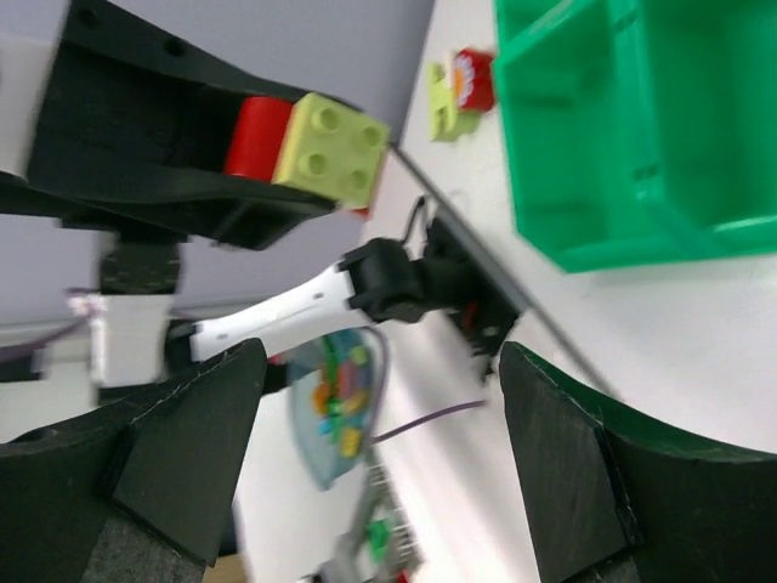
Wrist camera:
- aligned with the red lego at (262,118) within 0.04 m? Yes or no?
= no
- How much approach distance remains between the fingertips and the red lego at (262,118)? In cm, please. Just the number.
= 8
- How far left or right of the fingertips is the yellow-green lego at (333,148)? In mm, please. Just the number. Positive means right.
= -18
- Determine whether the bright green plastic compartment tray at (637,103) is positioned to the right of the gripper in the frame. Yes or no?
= yes
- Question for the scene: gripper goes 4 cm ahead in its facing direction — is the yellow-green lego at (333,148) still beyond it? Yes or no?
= yes
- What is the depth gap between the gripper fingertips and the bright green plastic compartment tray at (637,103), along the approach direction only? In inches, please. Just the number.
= 7
